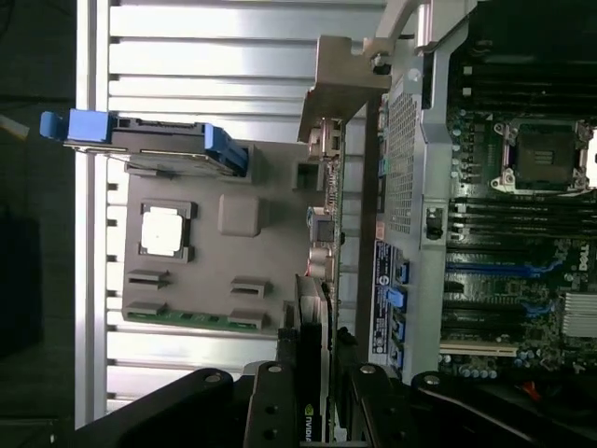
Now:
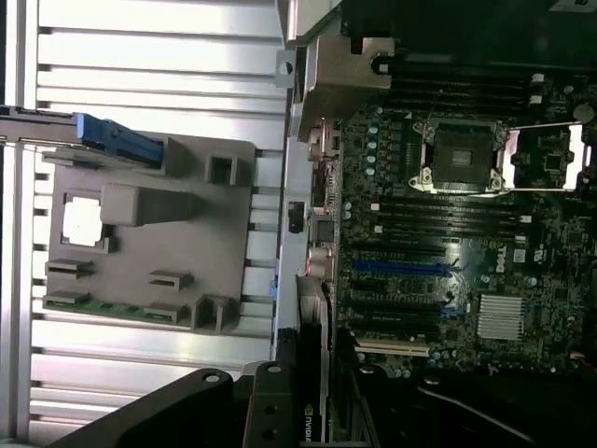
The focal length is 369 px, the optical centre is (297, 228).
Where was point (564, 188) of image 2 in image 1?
out of view
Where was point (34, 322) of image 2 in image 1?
[108, 334]
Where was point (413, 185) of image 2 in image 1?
[495, 186]
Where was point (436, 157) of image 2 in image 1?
[518, 157]
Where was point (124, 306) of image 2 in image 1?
[204, 316]
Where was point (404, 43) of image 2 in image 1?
[491, 45]
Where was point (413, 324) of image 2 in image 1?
[497, 324]
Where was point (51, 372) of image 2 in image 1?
[127, 384]
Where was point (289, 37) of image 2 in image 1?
[418, 43]
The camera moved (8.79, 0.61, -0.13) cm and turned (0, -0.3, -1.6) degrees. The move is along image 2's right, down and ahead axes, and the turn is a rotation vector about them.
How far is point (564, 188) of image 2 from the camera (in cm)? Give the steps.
Same point in image 1: out of view, so can't triangulate
Estimated depth ≈ 32.4 cm
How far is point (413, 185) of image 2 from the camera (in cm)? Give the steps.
Same point in image 1: (495, 186)
Lens distortion: small
With the camera's turn undone = (495, 186) rotated by (0, 0.3, 1.6) degrees = (499, 191)
Shift in x = 499 - 413 = 86 px
Pixels from centre = 499 - 297 = 202 px
Depth = (focal length × move right - pixels from centre × move ahead) / shift = (369 × 8.79 - 202 × (-0.13)) / 86 = (3243.51 - (-26.26)) / 86 = 3269.77 / 86 = 38.0 cm
